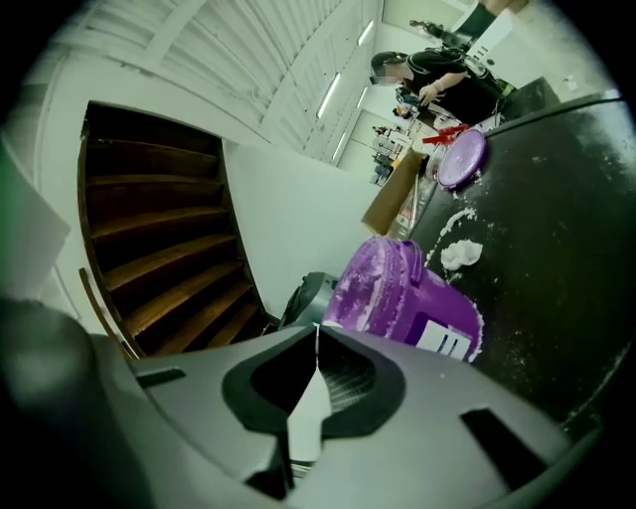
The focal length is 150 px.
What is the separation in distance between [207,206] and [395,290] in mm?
1630

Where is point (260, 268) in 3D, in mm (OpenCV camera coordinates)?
(-607, 179, 1548)

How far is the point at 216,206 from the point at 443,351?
1.74 metres

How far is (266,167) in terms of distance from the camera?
127.9cm

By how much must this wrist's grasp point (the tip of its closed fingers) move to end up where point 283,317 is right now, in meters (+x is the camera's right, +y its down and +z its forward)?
(-0.229, 0.406, 0.884)

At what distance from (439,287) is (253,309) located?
179.7 centimetres

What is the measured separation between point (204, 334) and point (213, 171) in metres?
1.52

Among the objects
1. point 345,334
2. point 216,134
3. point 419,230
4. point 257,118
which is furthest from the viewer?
point 257,118

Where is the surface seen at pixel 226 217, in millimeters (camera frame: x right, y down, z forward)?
(-928, -357, 1368)

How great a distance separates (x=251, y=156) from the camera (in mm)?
1271

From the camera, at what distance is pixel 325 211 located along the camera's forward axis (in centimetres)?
130.1

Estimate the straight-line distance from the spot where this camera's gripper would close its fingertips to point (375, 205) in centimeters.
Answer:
84.3

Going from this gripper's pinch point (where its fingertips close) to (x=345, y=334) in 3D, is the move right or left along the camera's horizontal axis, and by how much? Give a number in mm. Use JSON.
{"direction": "right", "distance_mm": 25}

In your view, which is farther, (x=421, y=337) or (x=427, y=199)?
(x=427, y=199)

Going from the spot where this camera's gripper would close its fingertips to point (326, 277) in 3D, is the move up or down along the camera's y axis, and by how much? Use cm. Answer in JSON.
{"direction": "down", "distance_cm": 15.3}

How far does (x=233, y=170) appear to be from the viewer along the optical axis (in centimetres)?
131.5

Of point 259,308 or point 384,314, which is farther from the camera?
point 259,308

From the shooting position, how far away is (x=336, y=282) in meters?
1.18

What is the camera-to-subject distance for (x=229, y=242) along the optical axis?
4.434 ft

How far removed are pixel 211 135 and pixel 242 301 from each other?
5.898 feet

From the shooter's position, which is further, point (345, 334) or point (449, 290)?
point (449, 290)

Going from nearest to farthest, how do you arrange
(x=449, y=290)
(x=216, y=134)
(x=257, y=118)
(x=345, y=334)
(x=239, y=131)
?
(x=345, y=334)
(x=449, y=290)
(x=216, y=134)
(x=239, y=131)
(x=257, y=118)

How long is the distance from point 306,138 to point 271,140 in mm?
1545

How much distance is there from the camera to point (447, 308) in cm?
10.7

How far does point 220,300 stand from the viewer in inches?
47.12

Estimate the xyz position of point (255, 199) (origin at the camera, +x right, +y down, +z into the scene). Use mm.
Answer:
(-600, -517, 1359)

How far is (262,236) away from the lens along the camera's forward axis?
56.76 inches
